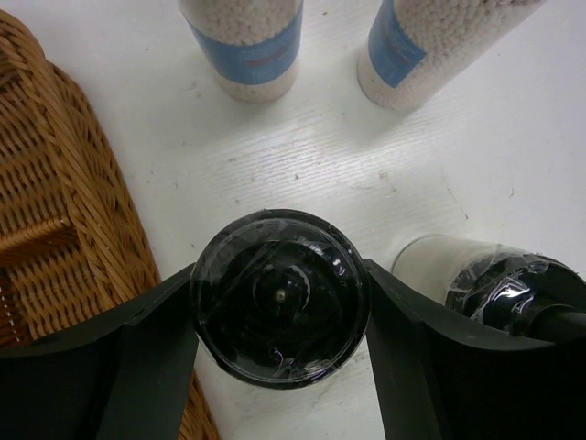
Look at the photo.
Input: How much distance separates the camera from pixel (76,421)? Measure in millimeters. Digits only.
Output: 64
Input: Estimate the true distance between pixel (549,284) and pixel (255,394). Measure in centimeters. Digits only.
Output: 19.9
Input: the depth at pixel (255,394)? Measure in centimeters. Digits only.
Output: 25.8
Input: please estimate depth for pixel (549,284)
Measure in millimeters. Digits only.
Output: 145
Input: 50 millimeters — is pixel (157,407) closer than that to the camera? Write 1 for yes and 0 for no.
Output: 0
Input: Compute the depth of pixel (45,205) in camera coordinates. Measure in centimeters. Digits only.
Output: 24.0
